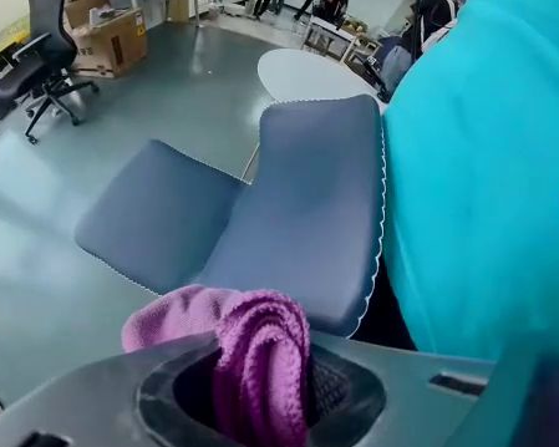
the surface at (214, 146) distance from lens:
111.8 centimetres
the surface at (212, 80) distance from lens:
134.1 centimetres
the surface at (171, 163) distance from lens:
48.6 centimetres
